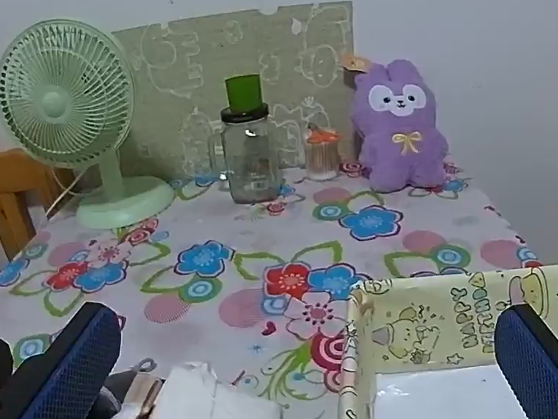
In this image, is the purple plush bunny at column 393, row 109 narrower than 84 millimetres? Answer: No.
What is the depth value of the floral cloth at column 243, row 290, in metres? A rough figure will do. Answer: Roughly 0.48 metres.
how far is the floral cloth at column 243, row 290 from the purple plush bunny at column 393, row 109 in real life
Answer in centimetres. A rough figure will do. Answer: roughly 37 centimetres
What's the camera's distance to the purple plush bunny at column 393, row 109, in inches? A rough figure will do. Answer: It's about 27 inches away.
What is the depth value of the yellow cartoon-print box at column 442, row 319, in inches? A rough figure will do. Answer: 12 inches from the camera.
